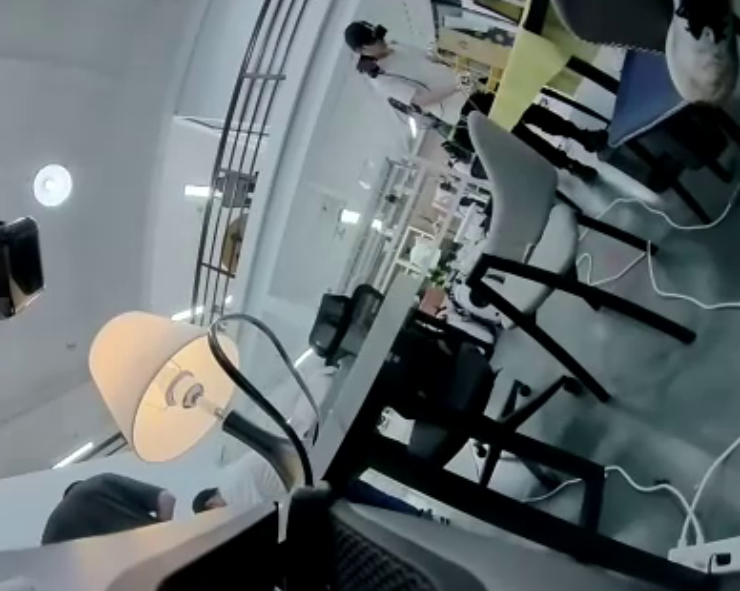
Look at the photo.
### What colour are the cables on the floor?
The cables on the floor are white.

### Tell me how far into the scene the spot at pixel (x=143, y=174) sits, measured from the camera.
roughly 369 cm

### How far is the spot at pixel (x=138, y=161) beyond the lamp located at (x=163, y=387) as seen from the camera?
roughly 321 cm

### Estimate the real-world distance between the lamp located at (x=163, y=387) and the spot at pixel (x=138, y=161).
roughly 506 cm

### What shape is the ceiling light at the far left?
The ceiling light is round.

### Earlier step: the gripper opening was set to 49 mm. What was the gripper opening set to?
The gripper opening was set to 49 mm.

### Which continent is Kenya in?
Kenya is in Africa.

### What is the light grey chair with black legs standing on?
Floor

